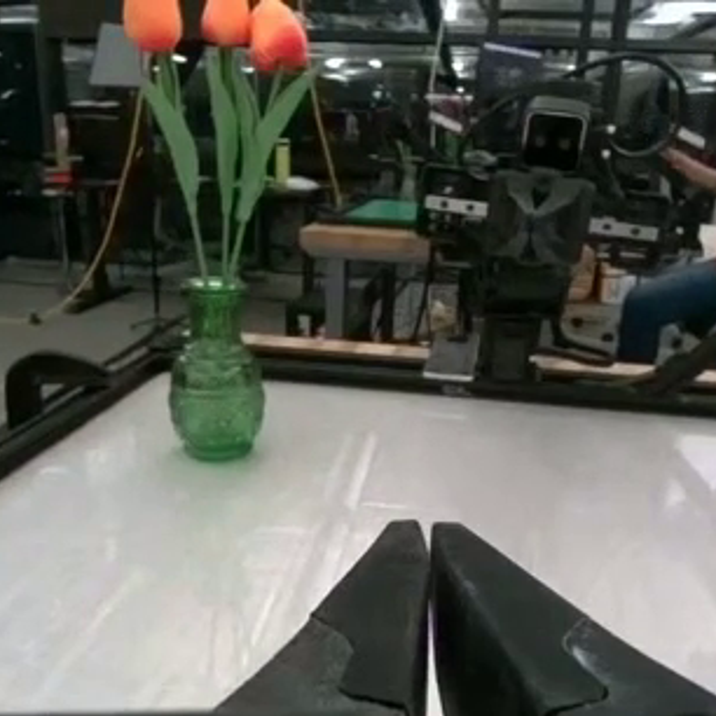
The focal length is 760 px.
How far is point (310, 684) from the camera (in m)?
0.062
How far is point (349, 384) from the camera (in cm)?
78.0
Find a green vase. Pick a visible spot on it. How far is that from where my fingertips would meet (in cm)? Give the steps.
Where the fingertips would meet: at (426, 561), depth: about 11.0 cm
Green vase: at (216, 370), depth: about 56.8 cm
Forward = object depth - fingertip depth = 56.8 - 11.0 = 45.8 cm
Right of the fingertips: about -11.5 cm
Down from the fingertips: about -6.3 cm
Distance = sqrt(forward^2 + right^2 + down^2) = sqrt(45.8^2 + (-11.5)^2 + (-6.3)^2) = 47.6 cm
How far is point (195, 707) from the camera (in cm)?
35.4
